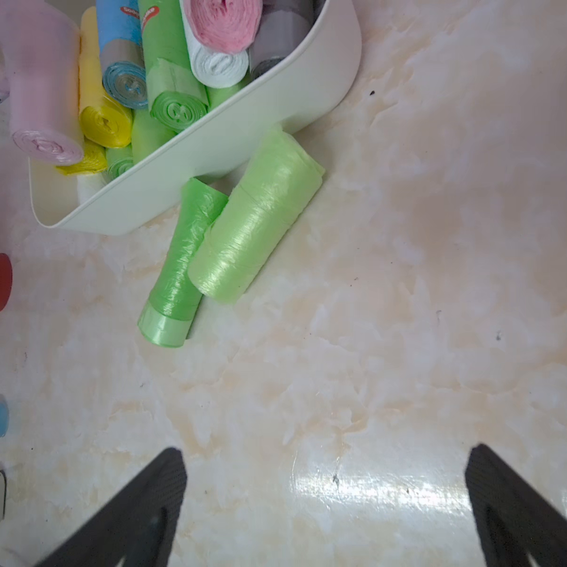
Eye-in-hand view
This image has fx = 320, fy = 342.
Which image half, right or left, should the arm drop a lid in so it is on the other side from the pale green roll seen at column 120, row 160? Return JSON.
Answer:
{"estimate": "right"}
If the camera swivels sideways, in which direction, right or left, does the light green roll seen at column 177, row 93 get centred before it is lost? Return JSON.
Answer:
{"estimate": "left"}
